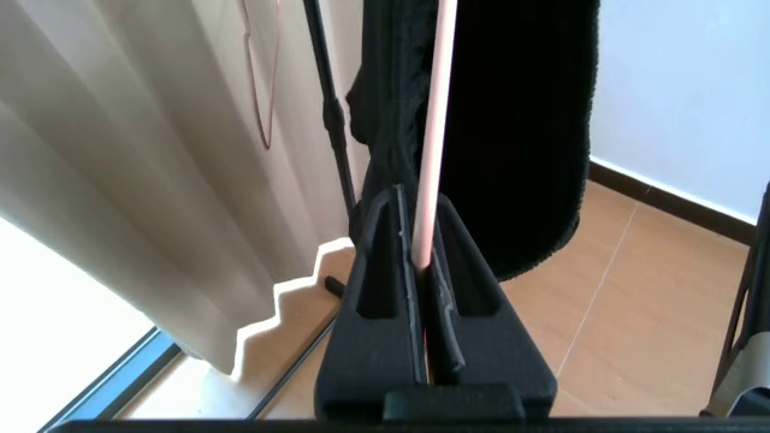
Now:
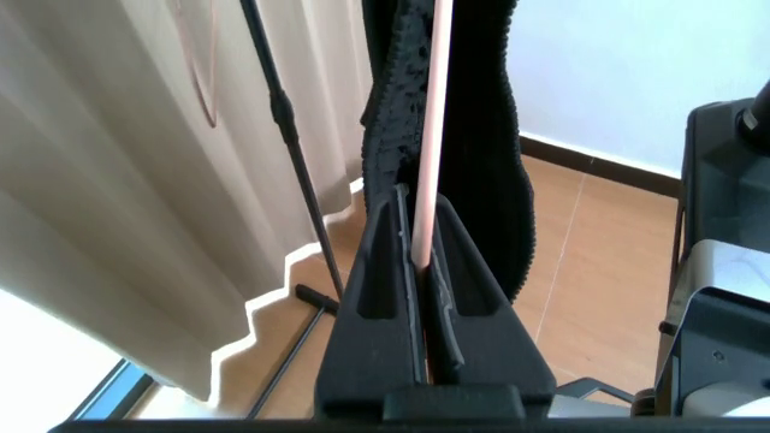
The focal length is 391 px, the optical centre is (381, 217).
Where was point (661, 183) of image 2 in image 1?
[721, 222]
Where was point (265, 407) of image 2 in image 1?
[283, 389]
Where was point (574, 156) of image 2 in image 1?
[629, 183]
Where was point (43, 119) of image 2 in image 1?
[110, 101]
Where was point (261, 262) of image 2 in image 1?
[293, 249]
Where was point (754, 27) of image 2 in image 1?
out of view
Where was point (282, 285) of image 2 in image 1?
[311, 273]
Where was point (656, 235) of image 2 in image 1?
[709, 278]
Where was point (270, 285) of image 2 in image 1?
[299, 272]
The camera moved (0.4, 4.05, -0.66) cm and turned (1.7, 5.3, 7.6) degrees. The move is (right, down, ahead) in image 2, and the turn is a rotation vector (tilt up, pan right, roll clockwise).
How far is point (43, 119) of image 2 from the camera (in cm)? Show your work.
In image 1: (110, 101)
Lens distortion: small
Corrected for the turn = (110, 101) rotated by (-1.7, -5.3, -7.6) degrees = (41, 147)
Parallax in y = 147 − 119 = 28 px
Pixels from centre = 147 − 217 = -70 px
Depth = (focal length × move down − pixels from centre × move ahead) ÷ parallax = (391 × 4.05 − (-70) × (-0.66)) ÷ 28 = (1583.55 − 46.2) ÷ 28 = 1537.35 ÷ 28 = 54.9 cm
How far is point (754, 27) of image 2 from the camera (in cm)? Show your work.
In image 1: out of view, so can't triangulate
Depth by eye ≈ 97.9 cm
